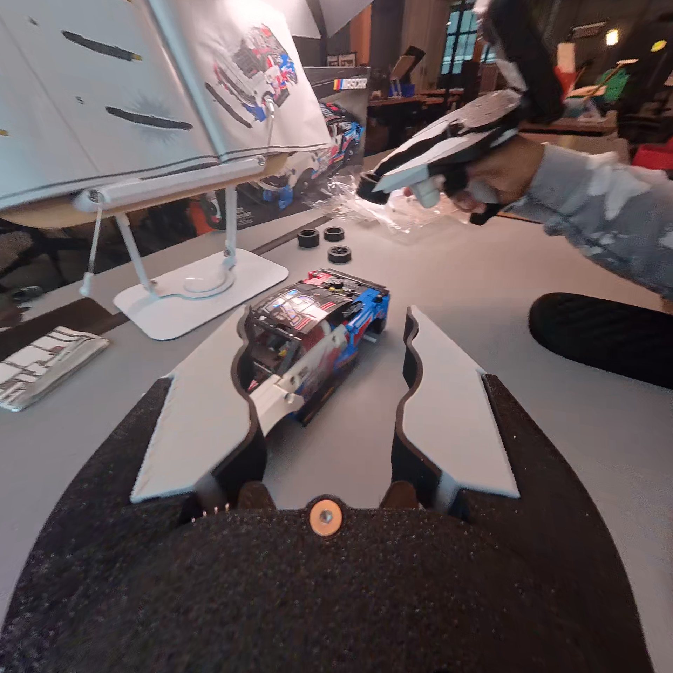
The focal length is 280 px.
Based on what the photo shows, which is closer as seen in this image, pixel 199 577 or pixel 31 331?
pixel 199 577

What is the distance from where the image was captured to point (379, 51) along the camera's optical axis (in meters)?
4.056

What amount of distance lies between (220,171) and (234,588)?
1.263ft

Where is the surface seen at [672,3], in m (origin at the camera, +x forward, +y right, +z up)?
(3.670, 4.371, 4.325)

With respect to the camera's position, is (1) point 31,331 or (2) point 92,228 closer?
(1) point 31,331

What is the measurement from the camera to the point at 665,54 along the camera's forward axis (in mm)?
3256

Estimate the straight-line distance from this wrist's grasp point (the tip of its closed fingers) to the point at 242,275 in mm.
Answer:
359

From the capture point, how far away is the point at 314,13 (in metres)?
0.557

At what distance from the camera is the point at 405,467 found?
7.5 cm

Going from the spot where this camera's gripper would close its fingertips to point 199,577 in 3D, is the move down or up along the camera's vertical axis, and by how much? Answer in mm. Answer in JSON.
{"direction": "down", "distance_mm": 52}

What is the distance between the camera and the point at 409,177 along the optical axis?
30.6 centimetres

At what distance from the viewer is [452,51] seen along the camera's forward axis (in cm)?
417.4

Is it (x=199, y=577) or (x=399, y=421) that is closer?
(x=199, y=577)

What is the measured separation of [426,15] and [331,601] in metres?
6.697

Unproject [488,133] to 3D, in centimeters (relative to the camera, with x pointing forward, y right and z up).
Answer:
(27.3, 14.6, 19.7)

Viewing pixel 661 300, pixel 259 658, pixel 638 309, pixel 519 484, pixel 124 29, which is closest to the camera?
pixel 259 658

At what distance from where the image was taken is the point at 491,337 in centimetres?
34.9

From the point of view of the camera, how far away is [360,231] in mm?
602

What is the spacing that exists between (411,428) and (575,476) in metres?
0.036

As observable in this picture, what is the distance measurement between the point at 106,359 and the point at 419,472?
0.389m

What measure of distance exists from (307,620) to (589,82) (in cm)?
609.8

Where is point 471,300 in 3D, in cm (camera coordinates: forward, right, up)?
(40.9, 19.5, 5.3)

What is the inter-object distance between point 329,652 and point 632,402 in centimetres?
37.4

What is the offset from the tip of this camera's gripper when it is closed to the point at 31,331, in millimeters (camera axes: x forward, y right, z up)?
(216, -398, -8)

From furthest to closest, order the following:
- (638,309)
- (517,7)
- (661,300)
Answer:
(661,300) → (638,309) → (517,7)

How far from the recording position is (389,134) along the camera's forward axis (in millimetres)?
3433

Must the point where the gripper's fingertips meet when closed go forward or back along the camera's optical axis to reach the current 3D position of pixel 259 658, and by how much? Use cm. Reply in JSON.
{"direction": "back", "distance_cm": 11.5}
